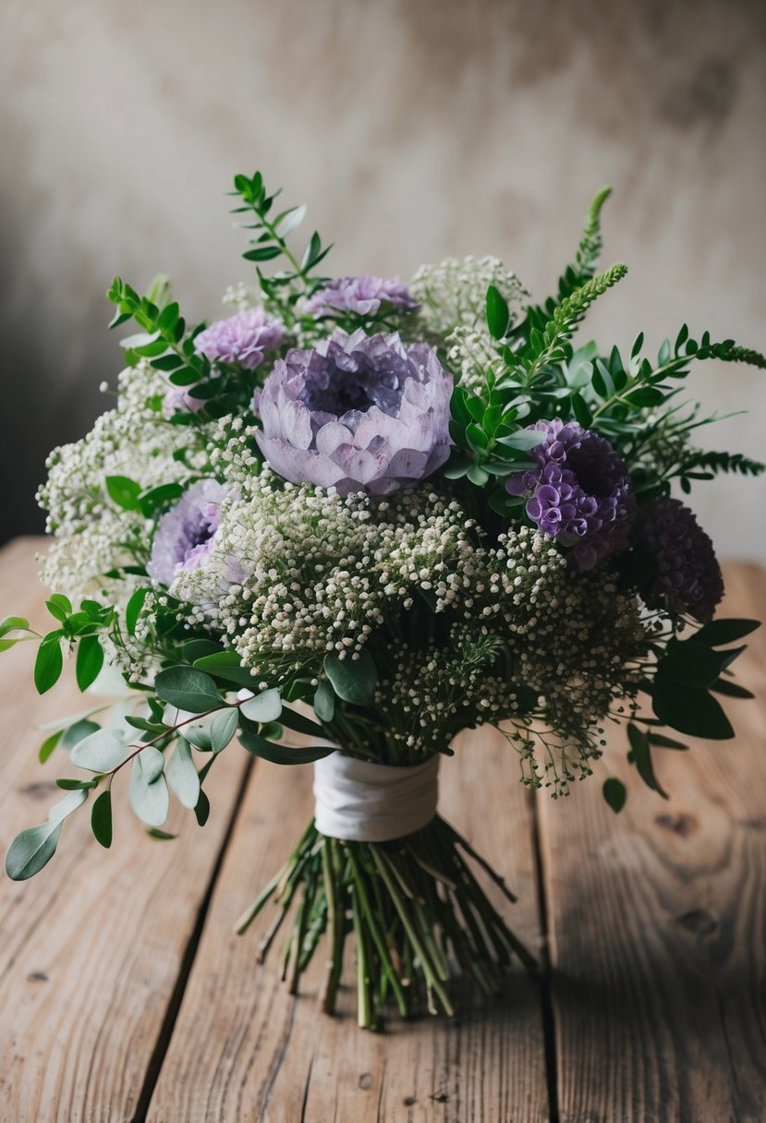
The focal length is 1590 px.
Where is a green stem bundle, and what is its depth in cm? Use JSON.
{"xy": [390, 919], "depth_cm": 72.1}
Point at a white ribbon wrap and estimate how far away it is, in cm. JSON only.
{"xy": [373, 797], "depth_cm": 68.9}
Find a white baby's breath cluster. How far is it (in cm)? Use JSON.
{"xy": [89, 494], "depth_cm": 70.4}
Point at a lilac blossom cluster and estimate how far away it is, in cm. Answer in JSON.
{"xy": [577, 492], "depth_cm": 60.1}
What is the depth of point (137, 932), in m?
0.744
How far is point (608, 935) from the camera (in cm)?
75.0
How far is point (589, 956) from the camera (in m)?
0.735
